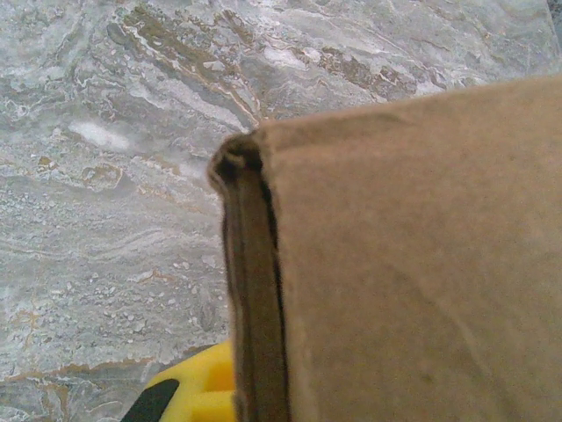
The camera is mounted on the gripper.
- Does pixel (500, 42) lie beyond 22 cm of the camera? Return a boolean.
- true
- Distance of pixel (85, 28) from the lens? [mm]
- about 216 mm
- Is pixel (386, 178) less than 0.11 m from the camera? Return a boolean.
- true
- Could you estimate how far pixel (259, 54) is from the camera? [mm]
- about 275 mm
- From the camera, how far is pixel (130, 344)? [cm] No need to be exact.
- about 20 cm
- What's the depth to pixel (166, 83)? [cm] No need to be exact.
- about 24 cm
